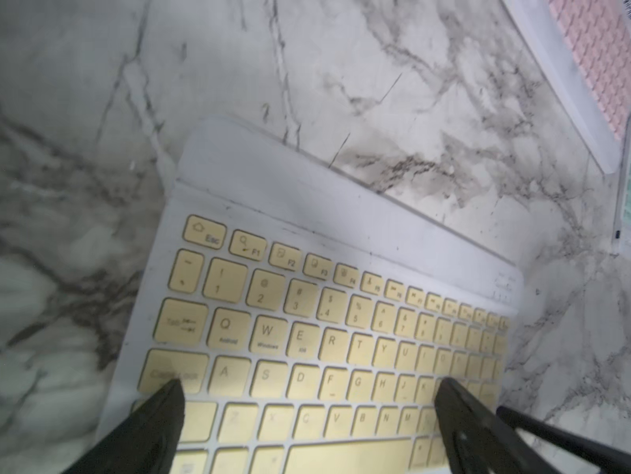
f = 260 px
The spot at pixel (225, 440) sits 9.7cm from the camera.
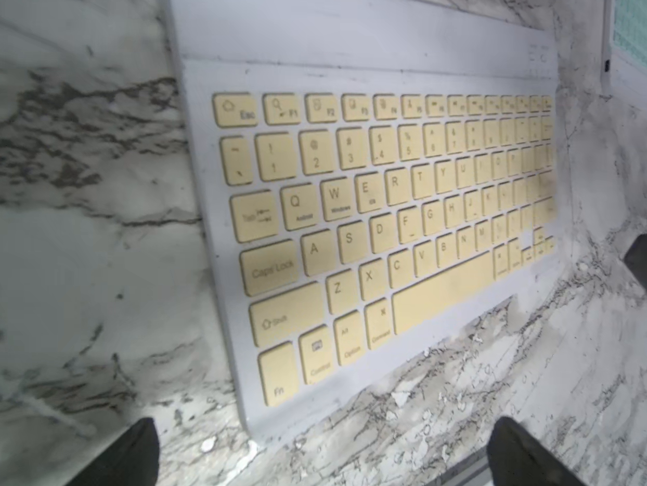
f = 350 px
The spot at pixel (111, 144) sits 9.1cm from the camera.
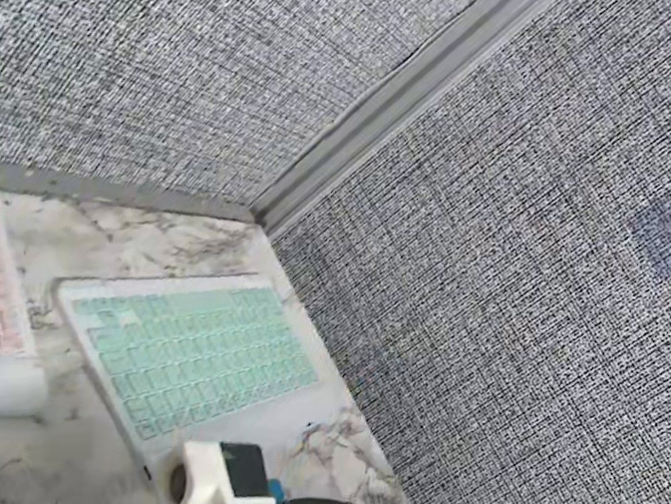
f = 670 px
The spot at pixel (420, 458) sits 70.4cm from the camera.
